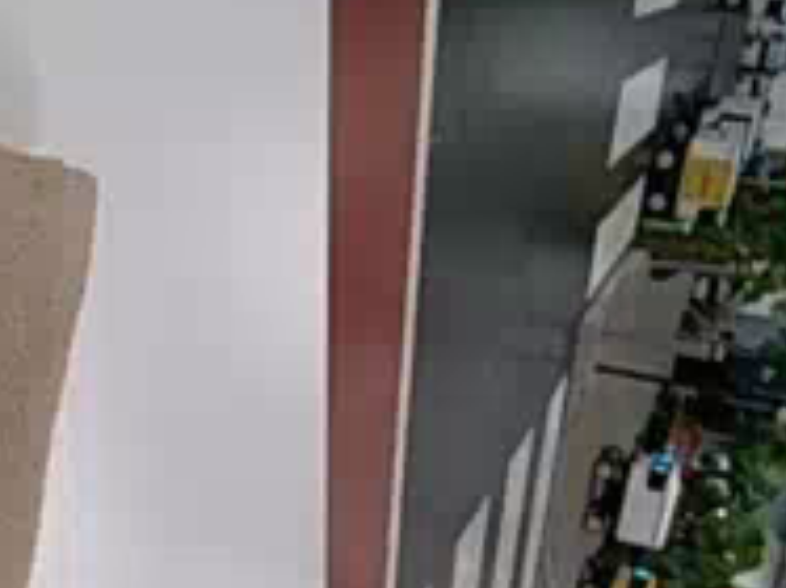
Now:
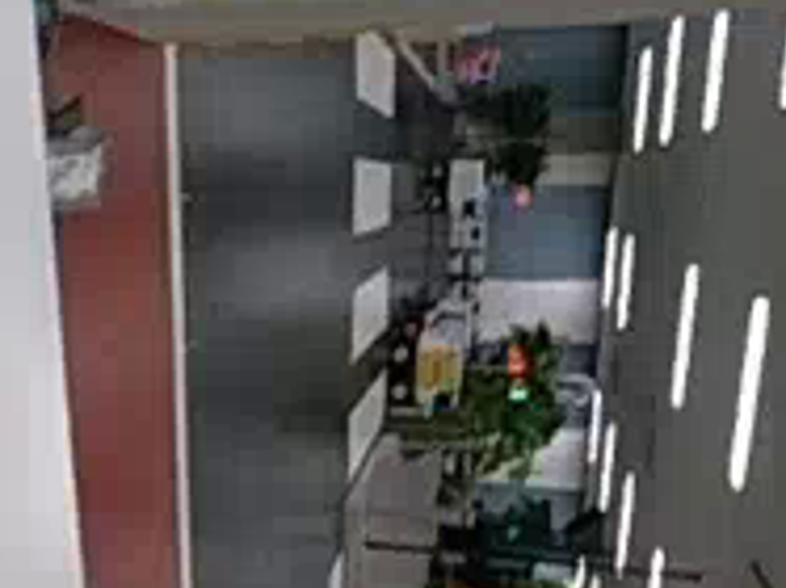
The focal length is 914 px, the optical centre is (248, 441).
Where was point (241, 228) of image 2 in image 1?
[507, 5]
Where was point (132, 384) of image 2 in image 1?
[369, 178]
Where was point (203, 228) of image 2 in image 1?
[465, 4]
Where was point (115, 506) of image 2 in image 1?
[339, 306]
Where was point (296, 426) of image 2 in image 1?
[538, 234]
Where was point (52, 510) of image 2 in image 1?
[305, 329]
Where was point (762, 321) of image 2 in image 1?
out of view
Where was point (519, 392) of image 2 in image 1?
out of view
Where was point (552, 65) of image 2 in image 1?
out of view
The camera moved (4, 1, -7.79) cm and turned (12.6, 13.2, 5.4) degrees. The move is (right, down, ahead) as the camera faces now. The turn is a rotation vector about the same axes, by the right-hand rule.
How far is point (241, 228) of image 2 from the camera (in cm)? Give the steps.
Match in image 1: (507, 5)
Lens distortion: small
Corrected for the turn = (507, 5) rotated by (-12.6, -13.2, -5.4) degrees = (250, 231)
Shift in x = 250 - 241 = 9 px, too small to triangulate
Depth by eye ~ 383.2 cm
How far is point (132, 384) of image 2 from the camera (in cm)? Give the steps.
Match in image 1: (369, 178)
Lens distortion: small
Corrected for the turn = (369, 178) rotated by (-12.6, -13.2, -5.4) degrees = (141, 387)
Shift in x = 141 - 132 = 9 px, too small to triangulate
Depth by eye ~ 307.2 cm
